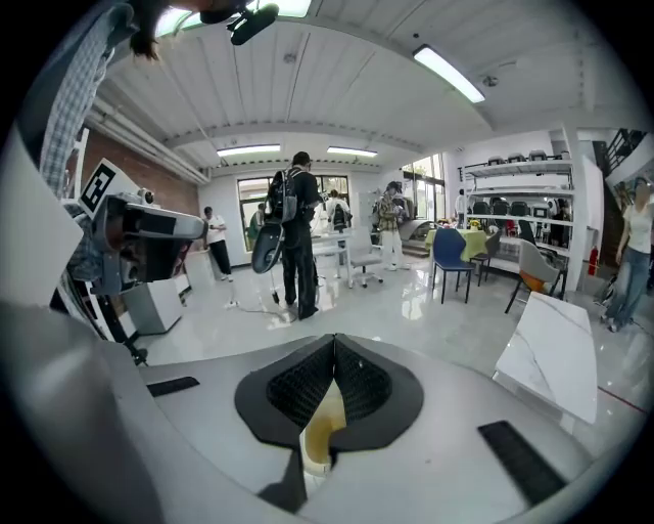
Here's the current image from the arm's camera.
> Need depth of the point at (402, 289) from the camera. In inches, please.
80.3 inches
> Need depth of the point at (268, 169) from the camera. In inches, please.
152.7 inches
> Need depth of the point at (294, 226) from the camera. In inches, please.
53.2 inches
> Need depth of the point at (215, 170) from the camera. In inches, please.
130.8 inches
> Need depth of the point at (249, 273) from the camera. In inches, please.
134.2 inches
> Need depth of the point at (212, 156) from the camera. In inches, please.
104.2 inches
